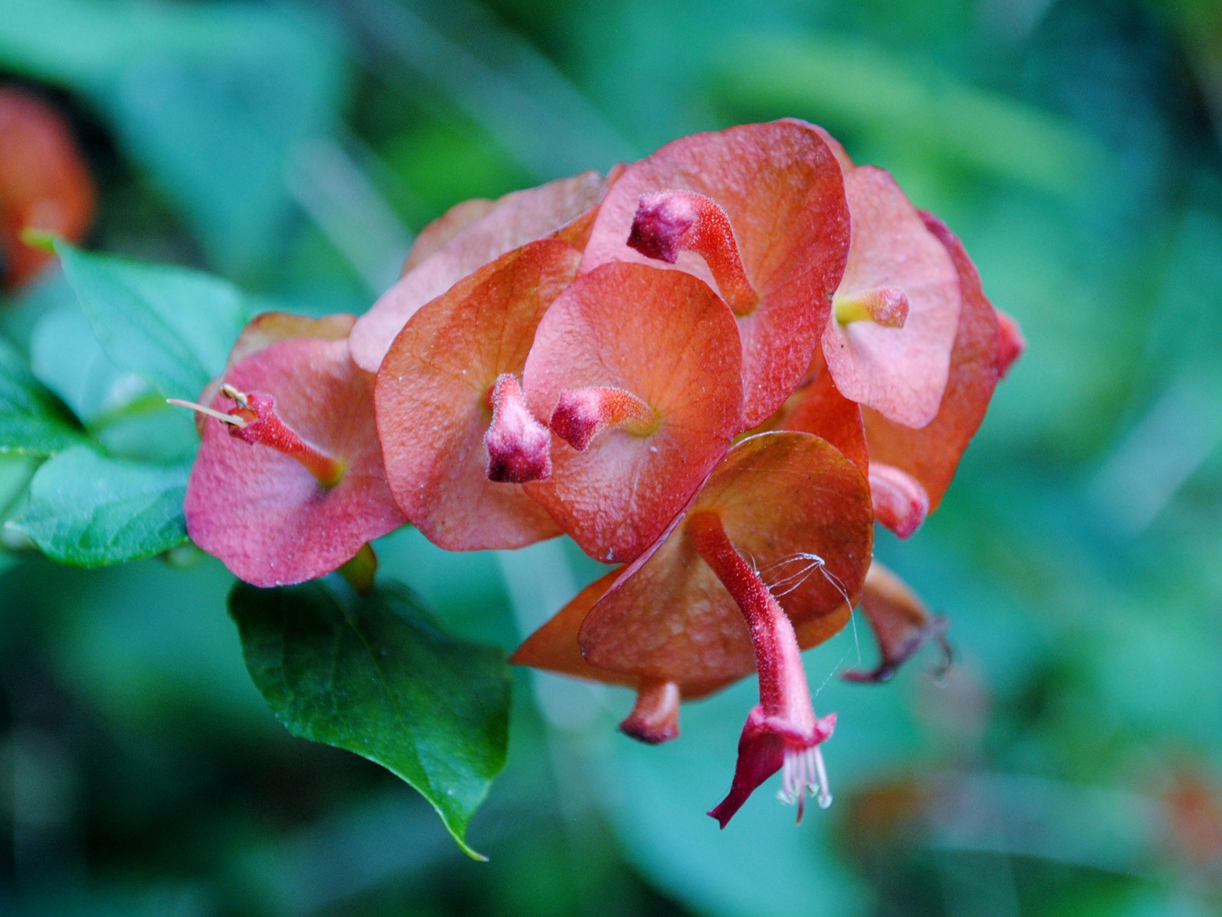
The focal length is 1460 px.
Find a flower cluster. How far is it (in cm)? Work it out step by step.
Pixel: (638, 419)
Edge pixels: (205, 450), (993, 389)
Size in the image = √((993 - 205)² + (450 - 389)²) = 790 px
True size ≈ 6.1 cm
Depth = focal length · true size / size in the image = 1460 · 6.1 / 790 = 11.3 cm
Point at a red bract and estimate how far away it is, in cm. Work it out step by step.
Pixel: (741, 238)
Edge pixels: (670, 144), (816, 346)
Size in the image = √((816 - 670)² + (346 - 144)²) = 249 px
True size ≈ 1.9 cm
Depth = focal length · true size / size in the image = 1460 · 1.9 / 249 = 11.1 cm
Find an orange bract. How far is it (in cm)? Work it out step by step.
Pixel: (461, 403)
Edge pixels: (437, 543), (505, 254)
Size in the image = √((505 - 437)² + (543 - 254)²) = 297 px
True size ≈ 2.2 cm
Depth = focal length · true size / size in the image = 1460 · 2.2 / 297 = 10.8 cm
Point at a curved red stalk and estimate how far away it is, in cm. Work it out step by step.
Pixel: (777, 685)
Edge pixels: (716, 513), (800, 819)
Size in the image = √((800 - 716)² + (819 - 513)²) = 317 px
True size ≈ 2.2 cm
Depth = focal length · true size / size in the image = 1460 · 2.2 / 317 = 10.1 cm
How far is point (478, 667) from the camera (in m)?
0.124
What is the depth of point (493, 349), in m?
0.110
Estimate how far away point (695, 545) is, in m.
0.113
